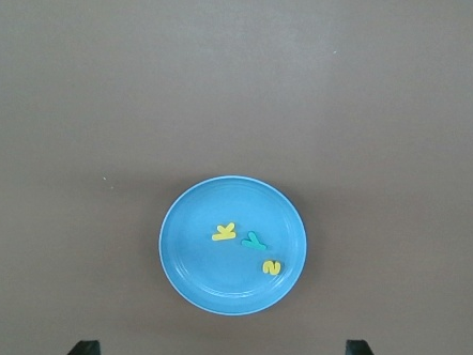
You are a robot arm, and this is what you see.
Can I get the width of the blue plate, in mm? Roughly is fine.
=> 196 mm wide.
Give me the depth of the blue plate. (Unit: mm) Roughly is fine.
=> About 583 mm.
